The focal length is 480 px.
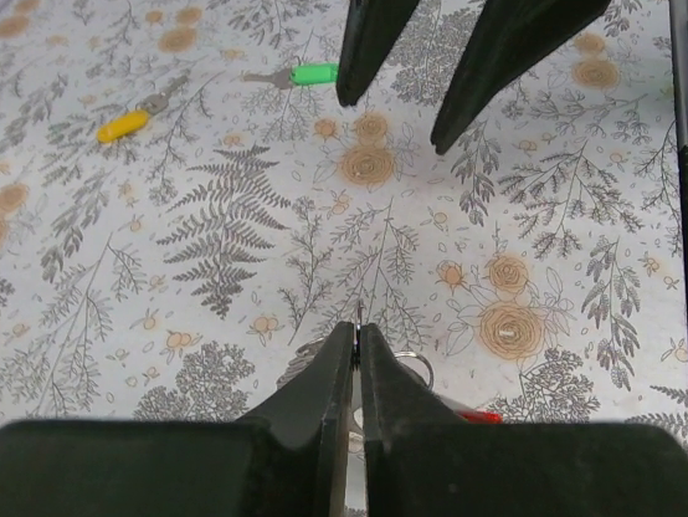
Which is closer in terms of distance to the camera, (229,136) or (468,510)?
(468,510)

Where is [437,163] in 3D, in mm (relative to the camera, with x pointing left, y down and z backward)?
(-74, -75, -381)

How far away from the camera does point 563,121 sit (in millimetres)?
389

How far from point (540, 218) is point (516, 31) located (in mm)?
235

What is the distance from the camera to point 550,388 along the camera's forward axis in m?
0.282

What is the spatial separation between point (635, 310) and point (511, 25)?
0.249 metres

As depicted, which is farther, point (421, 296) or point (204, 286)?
point (204, 286)

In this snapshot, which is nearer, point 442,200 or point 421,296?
point 421,296

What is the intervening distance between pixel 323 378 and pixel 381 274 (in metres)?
0.240

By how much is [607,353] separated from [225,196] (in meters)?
0.295

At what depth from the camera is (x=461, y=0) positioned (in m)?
0.485

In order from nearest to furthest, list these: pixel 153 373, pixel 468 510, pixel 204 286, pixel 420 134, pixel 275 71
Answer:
pixel 468 510
pixel 153 373
pixel 204 286
pixel 420 134
pixel 275 71

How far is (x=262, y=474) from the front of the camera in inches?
1.45

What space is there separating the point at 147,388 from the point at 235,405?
0.061 meters

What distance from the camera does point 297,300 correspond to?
333 millimetres

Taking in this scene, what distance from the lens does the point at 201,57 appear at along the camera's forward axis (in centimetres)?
48.2

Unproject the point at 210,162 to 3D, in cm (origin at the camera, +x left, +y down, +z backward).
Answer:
(11.1, -8.0, -40.9)

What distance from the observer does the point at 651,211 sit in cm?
33.6

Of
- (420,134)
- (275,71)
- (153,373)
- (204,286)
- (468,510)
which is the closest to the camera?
(468,510)

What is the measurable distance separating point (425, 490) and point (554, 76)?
18.04 inches

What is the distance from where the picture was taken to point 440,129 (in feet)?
0.449

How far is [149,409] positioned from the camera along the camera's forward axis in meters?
0.306

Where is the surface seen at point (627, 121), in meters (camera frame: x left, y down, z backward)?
(-0.230, -0.111, -0.381)
